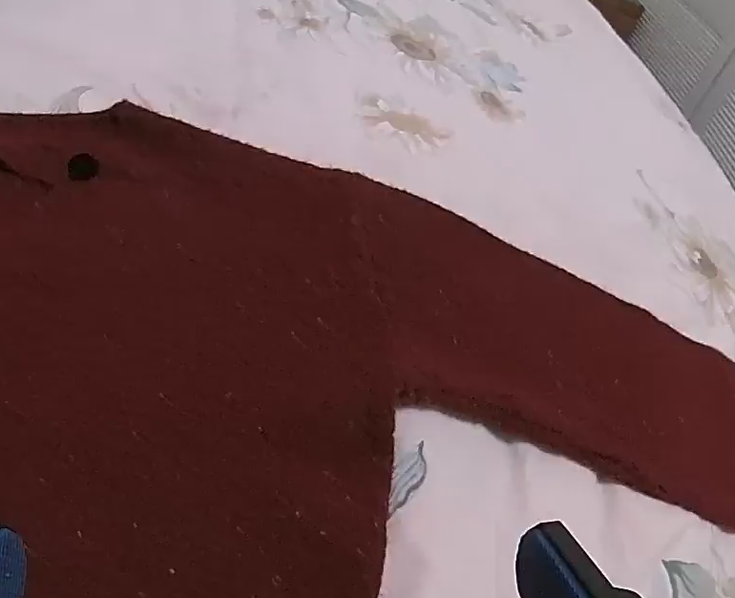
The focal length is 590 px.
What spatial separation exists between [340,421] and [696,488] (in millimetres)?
266

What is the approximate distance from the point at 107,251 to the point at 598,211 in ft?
1.345

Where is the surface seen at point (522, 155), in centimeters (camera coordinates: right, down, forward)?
(14.3, -13.1, 51.9)

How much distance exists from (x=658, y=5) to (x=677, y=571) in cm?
175.6

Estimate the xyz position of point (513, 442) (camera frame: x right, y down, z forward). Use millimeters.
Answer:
(87, 82, 335)

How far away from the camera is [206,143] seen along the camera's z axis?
383 mm

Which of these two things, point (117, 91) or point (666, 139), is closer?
point (117, 91)

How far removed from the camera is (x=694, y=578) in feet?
1.040

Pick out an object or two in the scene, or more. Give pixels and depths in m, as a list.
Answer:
- black button (80, 167): 0.344 m

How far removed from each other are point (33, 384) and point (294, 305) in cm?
14.5

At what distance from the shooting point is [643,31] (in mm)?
1577

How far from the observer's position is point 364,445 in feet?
0.967

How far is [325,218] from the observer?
36.3 cm

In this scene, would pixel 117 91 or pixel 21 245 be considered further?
pixel 117 91

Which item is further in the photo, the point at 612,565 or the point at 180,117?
the point at 180,117

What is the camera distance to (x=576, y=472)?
1.105ft

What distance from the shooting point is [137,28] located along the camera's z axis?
1.573ft

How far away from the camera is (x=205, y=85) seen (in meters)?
0.447
